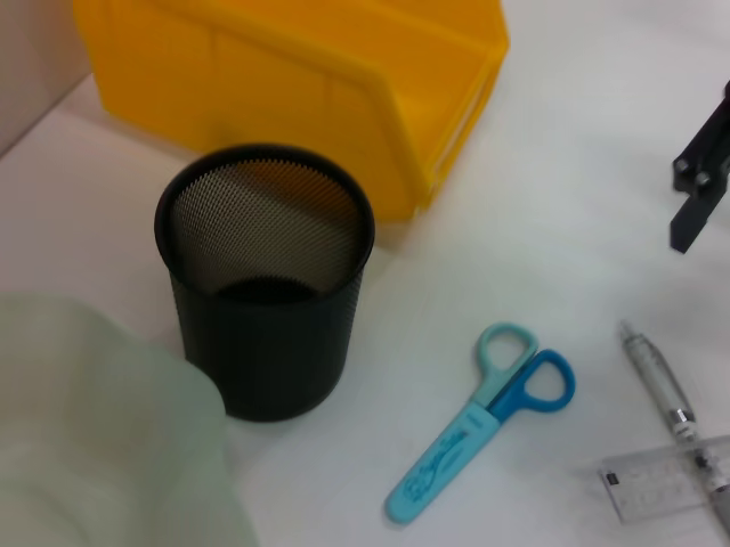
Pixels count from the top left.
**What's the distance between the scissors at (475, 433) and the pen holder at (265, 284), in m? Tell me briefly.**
From the scissors at (475, 433) to the pen holder at (265, 284) it is 0.129 m.

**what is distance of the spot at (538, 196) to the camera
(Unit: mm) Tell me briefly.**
The spot at (538, 196) has a depth from the camera of 432 mm.

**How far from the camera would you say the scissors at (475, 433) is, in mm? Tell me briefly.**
The camera sees the scissors at (475, 433) at a depth of 328 mm.

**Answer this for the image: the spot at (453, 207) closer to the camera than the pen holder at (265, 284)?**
no

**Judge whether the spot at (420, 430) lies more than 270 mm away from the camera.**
yes

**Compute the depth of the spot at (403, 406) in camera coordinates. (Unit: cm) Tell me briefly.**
The camera is separated from the spot at (403, 406) by 33.9 cm.

